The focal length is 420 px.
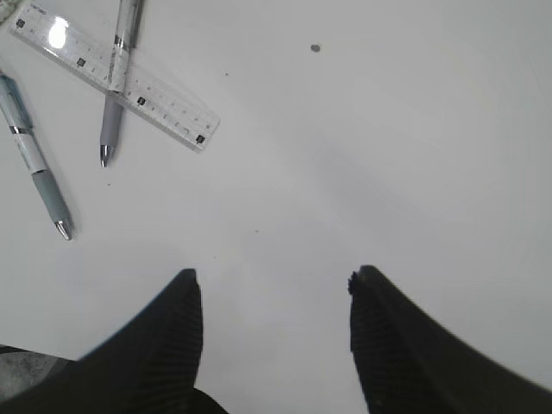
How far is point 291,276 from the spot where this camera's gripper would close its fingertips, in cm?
19.3

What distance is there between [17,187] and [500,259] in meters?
0.36

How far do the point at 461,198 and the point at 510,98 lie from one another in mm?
74

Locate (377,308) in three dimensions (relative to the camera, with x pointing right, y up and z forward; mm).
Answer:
(22, -26, 94)

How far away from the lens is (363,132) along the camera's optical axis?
0.30 meters

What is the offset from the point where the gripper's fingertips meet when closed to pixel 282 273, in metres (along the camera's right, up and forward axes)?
(0.005, -0.036, 0.190)

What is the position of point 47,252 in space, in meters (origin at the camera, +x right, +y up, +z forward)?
(-0.179, -0.048, 0.333)

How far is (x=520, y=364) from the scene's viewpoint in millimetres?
292

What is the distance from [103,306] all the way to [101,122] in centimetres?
14.2

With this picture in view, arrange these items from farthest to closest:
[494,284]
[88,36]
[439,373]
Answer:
[88,36]
[494,284]
[439,373]

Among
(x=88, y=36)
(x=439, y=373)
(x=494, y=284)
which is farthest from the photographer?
(x=88, y=36)

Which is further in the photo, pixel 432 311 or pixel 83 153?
pixel 83 153

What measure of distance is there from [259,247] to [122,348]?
23.5 cm

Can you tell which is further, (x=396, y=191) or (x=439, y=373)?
(x=396, y=191)

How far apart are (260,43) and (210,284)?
0.18 meters

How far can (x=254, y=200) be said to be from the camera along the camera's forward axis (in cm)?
31.2

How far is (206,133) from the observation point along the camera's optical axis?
313 millimetres

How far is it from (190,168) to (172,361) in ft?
0.78

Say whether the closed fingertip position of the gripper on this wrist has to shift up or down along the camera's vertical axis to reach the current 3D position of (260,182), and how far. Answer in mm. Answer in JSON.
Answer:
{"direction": "up", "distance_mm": 31}

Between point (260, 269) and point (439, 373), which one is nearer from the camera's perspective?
point (439, 373)

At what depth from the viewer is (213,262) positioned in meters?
0.32

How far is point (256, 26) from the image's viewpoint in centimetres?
30.7

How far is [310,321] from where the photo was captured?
31.0cm

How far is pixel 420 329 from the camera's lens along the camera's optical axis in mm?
84

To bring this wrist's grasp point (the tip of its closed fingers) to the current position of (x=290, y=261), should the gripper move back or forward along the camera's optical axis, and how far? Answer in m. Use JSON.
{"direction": "forward", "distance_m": 0.189}

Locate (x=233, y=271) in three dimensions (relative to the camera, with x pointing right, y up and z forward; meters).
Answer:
(-0.033, -0.060, 0.316)

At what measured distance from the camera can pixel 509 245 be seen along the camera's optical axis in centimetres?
29.1
